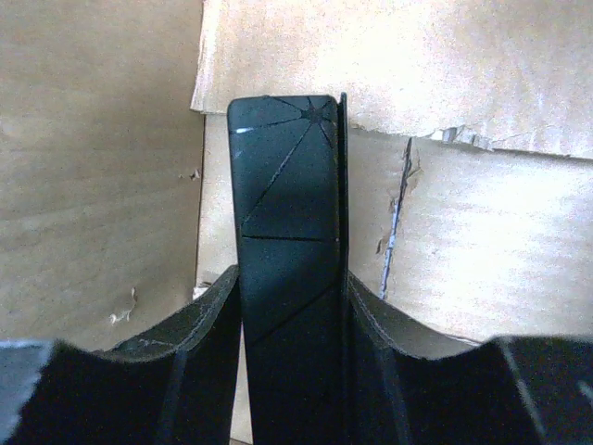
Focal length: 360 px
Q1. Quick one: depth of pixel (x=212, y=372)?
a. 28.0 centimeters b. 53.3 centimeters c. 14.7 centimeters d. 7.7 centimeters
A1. d

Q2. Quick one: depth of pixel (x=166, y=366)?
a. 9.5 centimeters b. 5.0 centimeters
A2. b

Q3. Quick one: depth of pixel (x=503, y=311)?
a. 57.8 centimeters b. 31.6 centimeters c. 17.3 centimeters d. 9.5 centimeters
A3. c

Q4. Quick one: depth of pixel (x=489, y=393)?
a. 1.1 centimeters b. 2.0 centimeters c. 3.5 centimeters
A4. c

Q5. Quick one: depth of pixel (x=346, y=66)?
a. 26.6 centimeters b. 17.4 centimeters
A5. b

